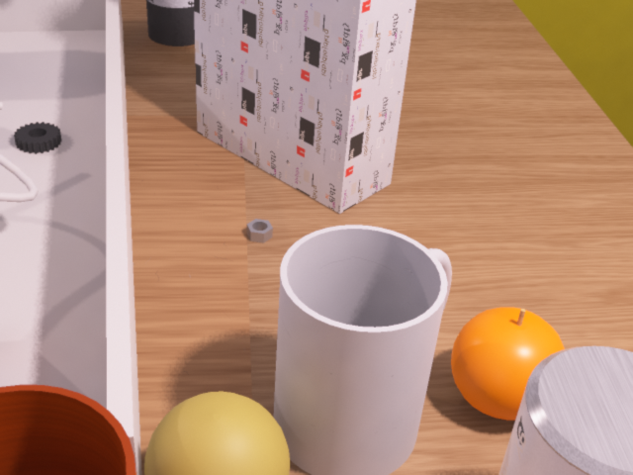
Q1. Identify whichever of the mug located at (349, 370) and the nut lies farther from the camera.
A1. The nut

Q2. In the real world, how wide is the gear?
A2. ~3.5 centimetres

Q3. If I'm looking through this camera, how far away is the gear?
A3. ~64.6 centimetres

